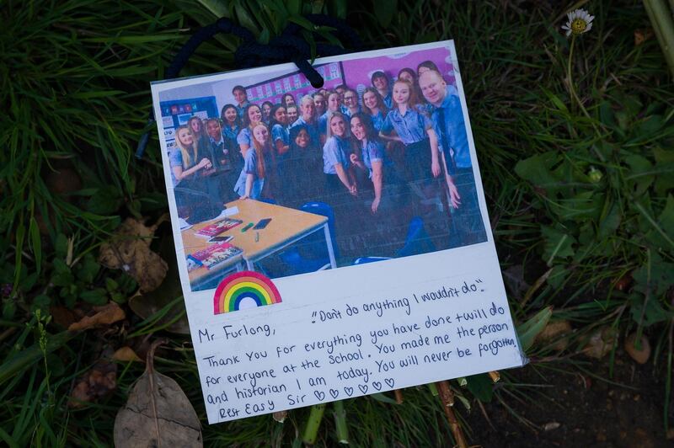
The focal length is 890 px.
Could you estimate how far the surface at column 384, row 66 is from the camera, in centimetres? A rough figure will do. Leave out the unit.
56

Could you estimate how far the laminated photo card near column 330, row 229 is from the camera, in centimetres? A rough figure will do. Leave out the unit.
55

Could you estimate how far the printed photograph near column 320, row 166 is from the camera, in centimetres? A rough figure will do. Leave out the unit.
55

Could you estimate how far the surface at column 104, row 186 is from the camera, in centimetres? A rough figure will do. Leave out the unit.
60

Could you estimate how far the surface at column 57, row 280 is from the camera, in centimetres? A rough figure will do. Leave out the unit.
58

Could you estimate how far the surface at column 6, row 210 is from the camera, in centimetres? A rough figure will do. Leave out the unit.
58

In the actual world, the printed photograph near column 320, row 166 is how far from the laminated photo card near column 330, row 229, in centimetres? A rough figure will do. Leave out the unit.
4

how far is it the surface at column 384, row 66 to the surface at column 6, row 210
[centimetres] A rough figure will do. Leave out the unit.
26

